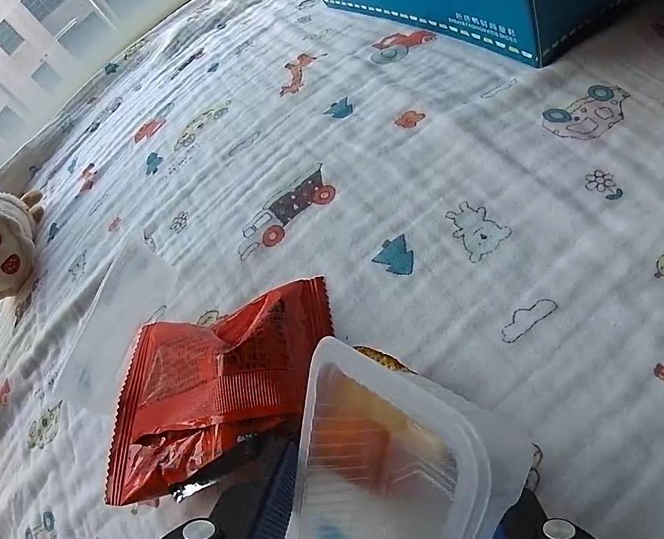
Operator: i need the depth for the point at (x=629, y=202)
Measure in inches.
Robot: 5.4 inches
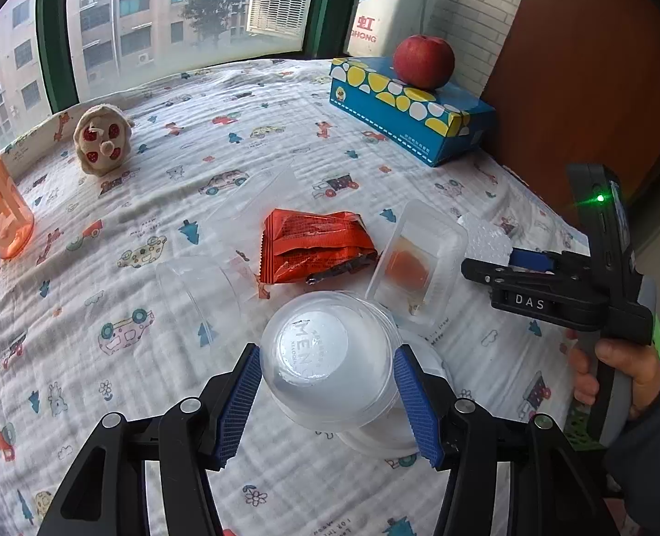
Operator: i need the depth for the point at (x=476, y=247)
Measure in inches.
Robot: 9.5 inches
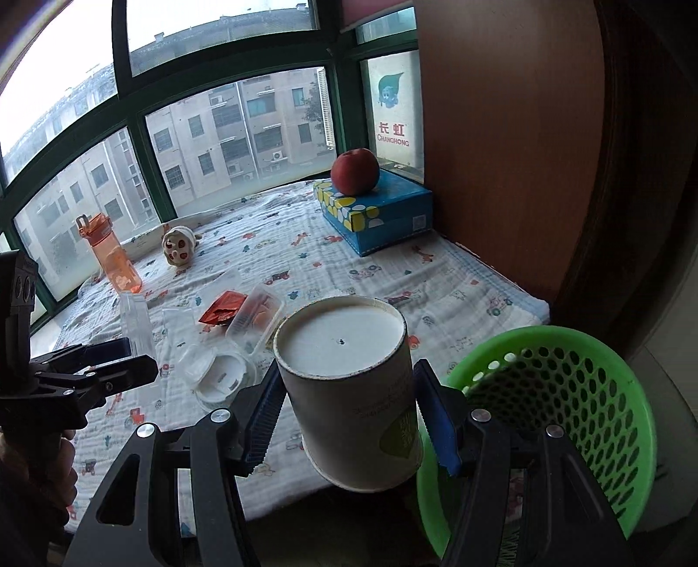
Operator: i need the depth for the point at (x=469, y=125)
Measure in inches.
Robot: 11.8 inches
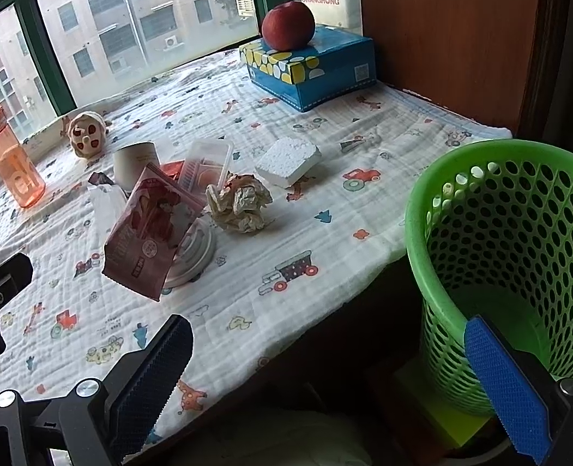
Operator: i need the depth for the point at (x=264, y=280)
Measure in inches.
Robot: 11.8 inches
